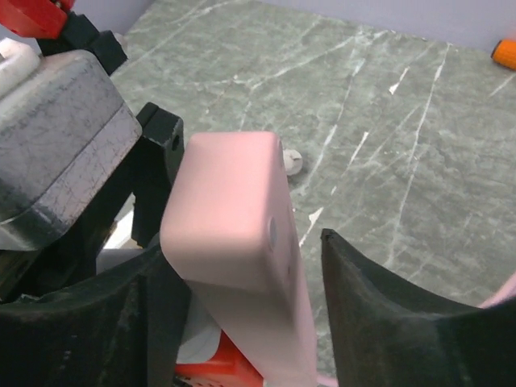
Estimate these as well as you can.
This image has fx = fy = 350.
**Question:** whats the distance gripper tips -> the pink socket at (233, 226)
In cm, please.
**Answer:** around 6 cm

